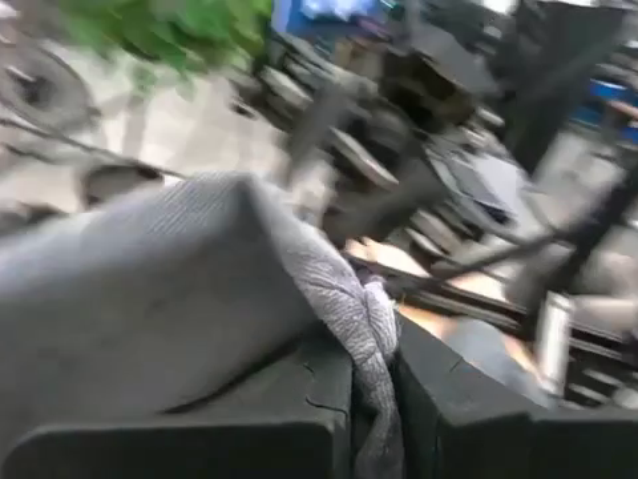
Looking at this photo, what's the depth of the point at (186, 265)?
roughly 10.3 cm

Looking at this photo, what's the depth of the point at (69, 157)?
roughly 245.8 cm

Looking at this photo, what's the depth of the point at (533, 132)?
roughly 401.7 cm

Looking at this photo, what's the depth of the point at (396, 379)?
roughly 7.8 cm

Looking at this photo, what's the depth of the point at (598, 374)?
roughly 77.1 cm

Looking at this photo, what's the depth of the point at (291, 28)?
roughly 102.4 cm

